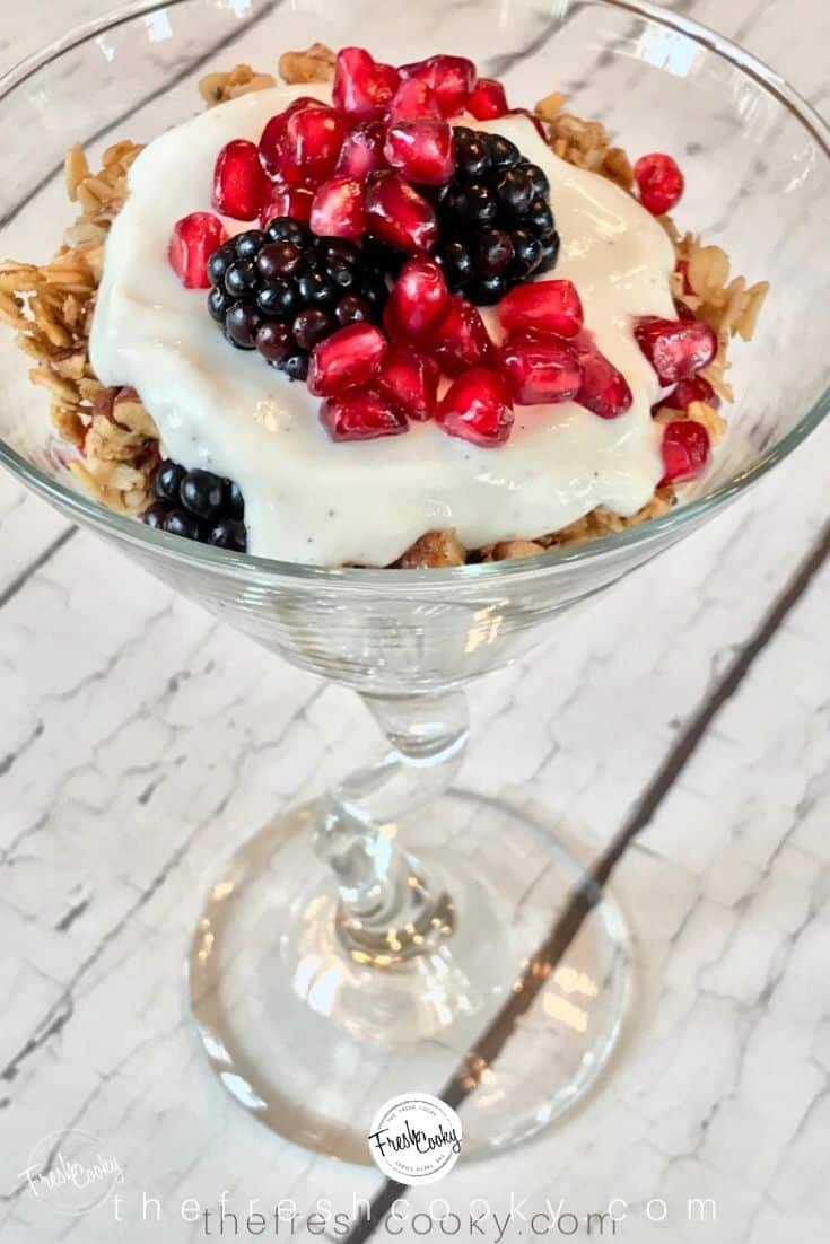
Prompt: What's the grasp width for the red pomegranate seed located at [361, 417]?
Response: Around 0.006 meters.

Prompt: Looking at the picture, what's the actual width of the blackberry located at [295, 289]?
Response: Around 0.020 meters.

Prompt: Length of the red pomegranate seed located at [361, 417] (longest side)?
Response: Around 0.010 meters.

